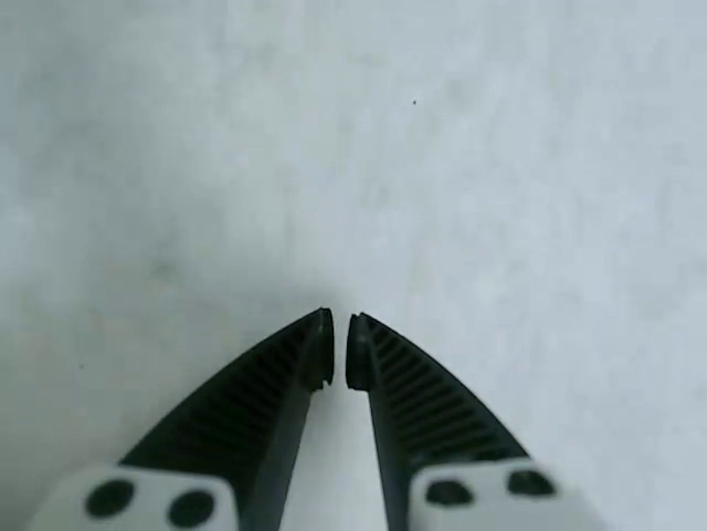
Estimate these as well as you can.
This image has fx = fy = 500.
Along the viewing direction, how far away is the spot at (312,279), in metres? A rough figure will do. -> 0.14 metres
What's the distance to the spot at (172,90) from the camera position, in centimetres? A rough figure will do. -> 14 centimetres
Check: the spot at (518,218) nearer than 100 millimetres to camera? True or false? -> false
